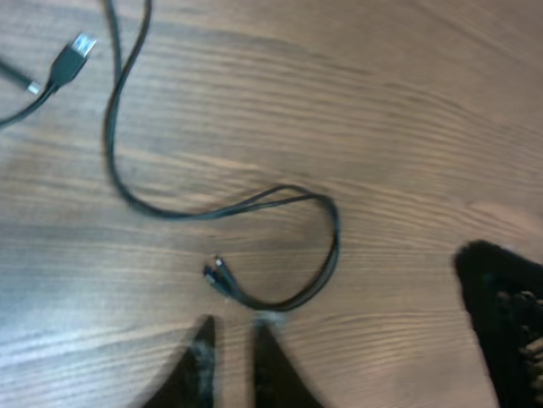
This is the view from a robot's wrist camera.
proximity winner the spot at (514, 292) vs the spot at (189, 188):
spot at (514, 292)
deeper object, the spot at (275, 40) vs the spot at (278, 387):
spot at (275, 40)
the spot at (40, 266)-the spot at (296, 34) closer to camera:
spot at (40, 266)
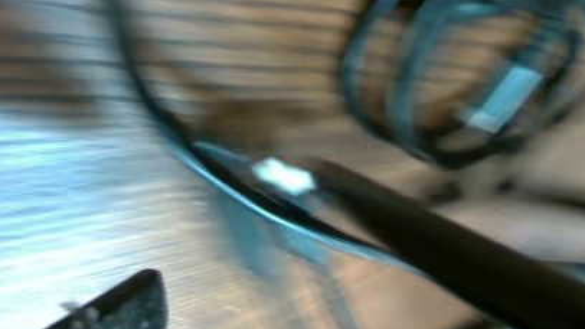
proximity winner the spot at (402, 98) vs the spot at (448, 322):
spot at (402, 98)
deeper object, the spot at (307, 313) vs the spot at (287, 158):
spot at (307, 313)
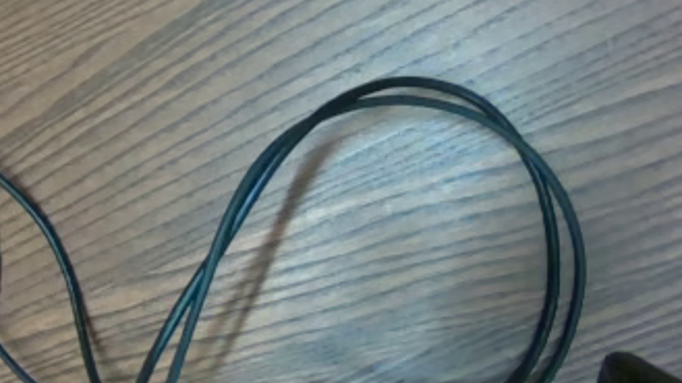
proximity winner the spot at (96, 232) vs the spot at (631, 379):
spot at (631, 379)
